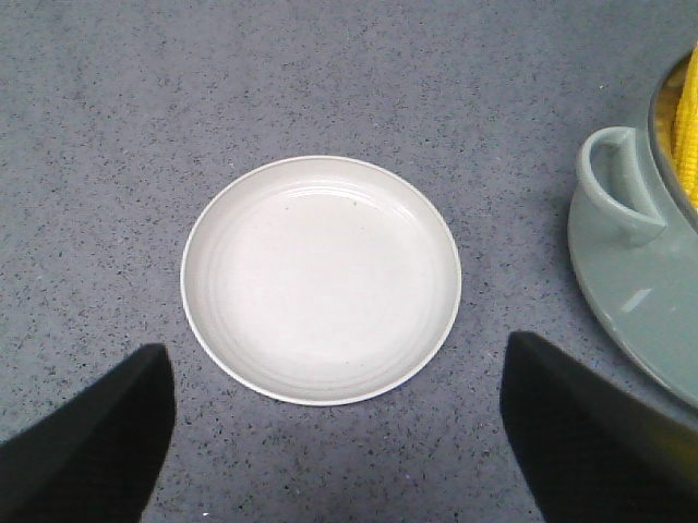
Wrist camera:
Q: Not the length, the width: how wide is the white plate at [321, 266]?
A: I'd put it at 7.6 inches.
